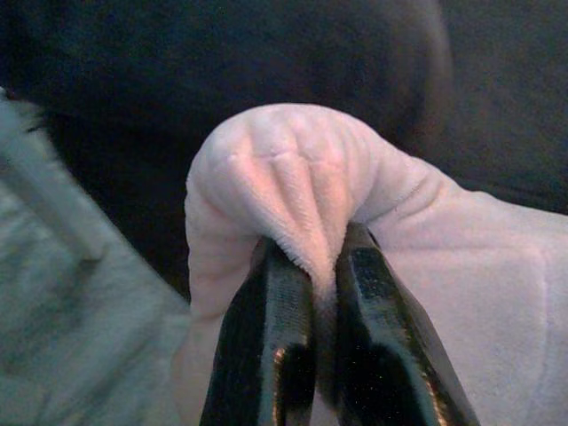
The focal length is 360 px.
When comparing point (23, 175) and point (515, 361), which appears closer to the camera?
point (515, 361)

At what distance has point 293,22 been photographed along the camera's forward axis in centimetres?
14.8

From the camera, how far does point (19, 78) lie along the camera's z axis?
159 millimetres

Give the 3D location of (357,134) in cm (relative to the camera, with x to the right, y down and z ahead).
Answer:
(1.9, -2.1, 9.7)

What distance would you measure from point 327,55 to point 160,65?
0.071m

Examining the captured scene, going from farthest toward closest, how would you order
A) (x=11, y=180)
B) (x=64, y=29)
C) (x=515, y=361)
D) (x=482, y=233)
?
(x=11, y=180) → (x=64, y=29) → (x=482, y=233) → (x=515, y=361)

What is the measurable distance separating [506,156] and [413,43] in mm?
137

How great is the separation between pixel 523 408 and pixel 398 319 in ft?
0.171

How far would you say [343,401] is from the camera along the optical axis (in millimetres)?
66

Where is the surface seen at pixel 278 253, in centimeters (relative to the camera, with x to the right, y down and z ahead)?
(-0.2, 0.8, 7.0)

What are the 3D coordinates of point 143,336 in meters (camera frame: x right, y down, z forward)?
(-0.259, 0.222, 0.645)

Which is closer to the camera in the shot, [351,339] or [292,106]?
[351,339]

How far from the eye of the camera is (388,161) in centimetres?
10.9

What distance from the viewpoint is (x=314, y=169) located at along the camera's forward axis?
0.075 m

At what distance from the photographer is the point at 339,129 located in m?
0.089

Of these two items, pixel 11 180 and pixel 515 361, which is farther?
pixel 11 180

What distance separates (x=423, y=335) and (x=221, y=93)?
0.132 metres

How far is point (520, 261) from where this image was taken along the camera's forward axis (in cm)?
9.9

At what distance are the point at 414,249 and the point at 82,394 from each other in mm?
670

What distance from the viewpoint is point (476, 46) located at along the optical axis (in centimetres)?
30.6

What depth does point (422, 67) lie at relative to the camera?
7.37 inches

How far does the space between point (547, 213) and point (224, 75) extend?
131mm

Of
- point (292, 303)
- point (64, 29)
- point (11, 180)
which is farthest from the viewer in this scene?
point (11, 180)
